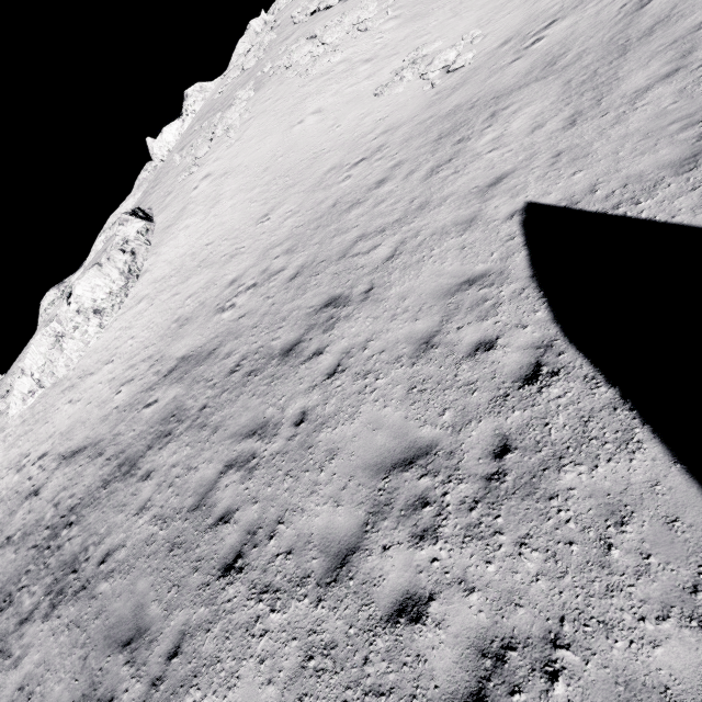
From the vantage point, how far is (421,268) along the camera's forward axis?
8.94 meters

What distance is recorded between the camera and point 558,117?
10062 millimetres

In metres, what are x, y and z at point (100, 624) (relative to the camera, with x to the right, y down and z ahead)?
(-4.87, 5.32, 6.82)

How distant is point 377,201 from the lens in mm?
12898

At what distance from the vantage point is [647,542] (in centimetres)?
348

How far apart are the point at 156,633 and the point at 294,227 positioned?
13853 millimetres

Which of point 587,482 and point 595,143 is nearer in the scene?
point 587,482

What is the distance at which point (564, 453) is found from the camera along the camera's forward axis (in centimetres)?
443

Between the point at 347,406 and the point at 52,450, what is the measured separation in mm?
16113

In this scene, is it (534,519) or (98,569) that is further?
(98,569)

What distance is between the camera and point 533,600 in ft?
11.9

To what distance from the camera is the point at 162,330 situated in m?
16.5

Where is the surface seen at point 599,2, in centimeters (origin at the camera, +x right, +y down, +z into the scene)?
(907, -1272, 1282)

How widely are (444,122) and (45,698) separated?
19442 millimetres

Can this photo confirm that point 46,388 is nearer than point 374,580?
No

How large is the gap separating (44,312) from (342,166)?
37.5 m

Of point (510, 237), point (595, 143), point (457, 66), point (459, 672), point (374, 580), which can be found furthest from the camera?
point (457, 66)

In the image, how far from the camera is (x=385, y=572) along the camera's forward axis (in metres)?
4.59

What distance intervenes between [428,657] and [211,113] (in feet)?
132

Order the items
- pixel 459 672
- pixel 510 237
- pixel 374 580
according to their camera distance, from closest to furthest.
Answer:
pixel 459 672
pixel 374 580
pixel 510 237

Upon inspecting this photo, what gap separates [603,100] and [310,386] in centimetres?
1085

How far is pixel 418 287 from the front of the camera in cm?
847

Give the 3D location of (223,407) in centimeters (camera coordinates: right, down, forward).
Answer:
(-350, 155, 962)
